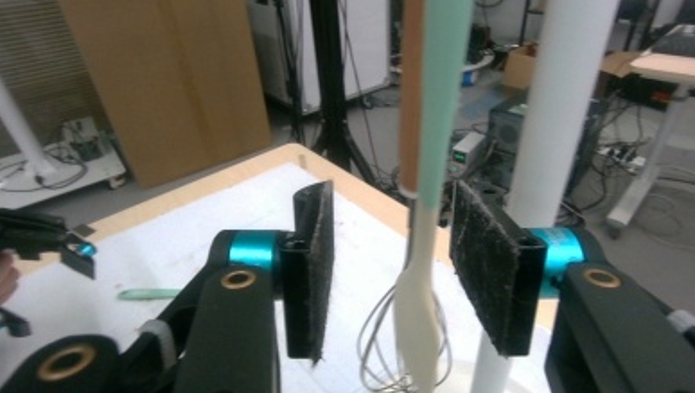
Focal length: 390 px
How far is pixel (243, 158) from where the picture was taken? Answer: 2.19m.
distance from pixel (331, 90) to pixel (243, 158)? Answer: 0.86m.
Looking at this photo, is pixel (290, 131) farther from the camera than pixel (81, 194)? (yes/no) Answer: Yes.
Camera-wise, pixel (518, 8) or pixel (79, 210), which is closer? Answer: Pixel (79, 210).
which is nearer, pixel (331, 90) or pixel (598, 20) Answer: Pixel (598, 20).
